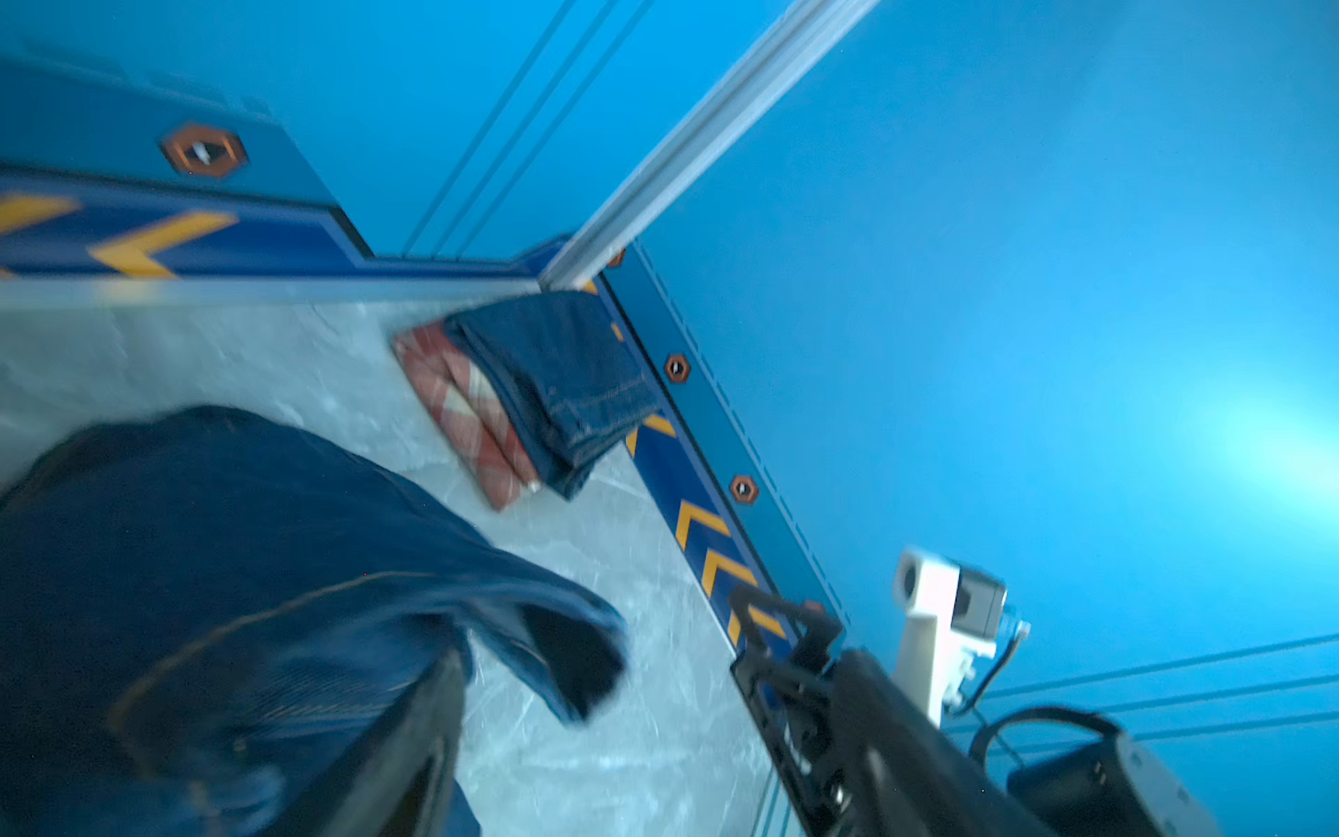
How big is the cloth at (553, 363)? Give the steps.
Physical span ≈ 19.9 cm
Opposite edges: (511, 300), (609, 447)
Span in the image = sqrt((609 - 511)^2 + (447 - 300)^2) = 177 px
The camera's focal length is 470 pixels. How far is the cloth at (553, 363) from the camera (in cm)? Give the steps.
Depth = focal length * physical span / span in the image = 470 * 19.9 / 177 = 52.8 cm
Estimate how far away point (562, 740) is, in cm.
43.6
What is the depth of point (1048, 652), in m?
0.560
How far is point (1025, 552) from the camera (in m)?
0.550
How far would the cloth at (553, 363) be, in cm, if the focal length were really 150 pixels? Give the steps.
Depth = focal length * physical span / span in the image = 150 * 19.9 / 177 = 16.9 cm
